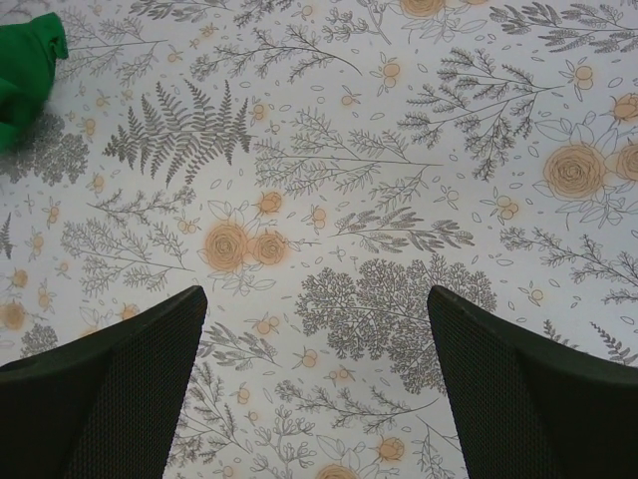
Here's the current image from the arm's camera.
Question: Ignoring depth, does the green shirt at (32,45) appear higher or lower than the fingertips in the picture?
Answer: Higher.

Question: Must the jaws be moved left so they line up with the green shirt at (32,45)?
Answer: Yes.

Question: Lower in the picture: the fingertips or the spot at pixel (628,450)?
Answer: The spot at pixel (628,450).

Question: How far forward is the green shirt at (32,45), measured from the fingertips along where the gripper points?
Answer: About 12.3 inches.

